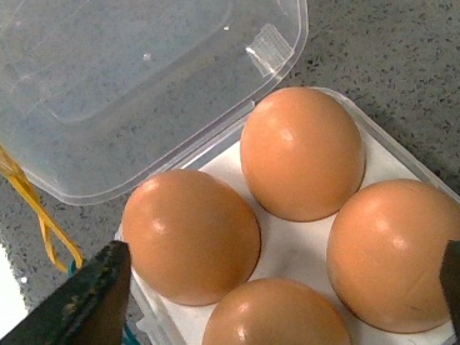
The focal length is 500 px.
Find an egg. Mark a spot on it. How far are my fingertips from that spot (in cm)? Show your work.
Where the fingertips would meet: pixel (276, 255), depth ≈ 10.0 cm
Egg: pixel (393, 230), depth ≈ 12.6 cm
Forward = object depth - fingertip depth = 12.6 - 10.0 = 2.6 cm
Right of the fingertips ≈ 3.2 cm
Down from the fingertips ≈ 0.0 cm
Total distance = √(forward² + right² + down²) = √(2.6² + 3.2² + 0.0²) = 4.1 cm
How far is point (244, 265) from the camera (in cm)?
15.3
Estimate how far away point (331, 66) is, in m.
0.24
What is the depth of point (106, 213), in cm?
22.3
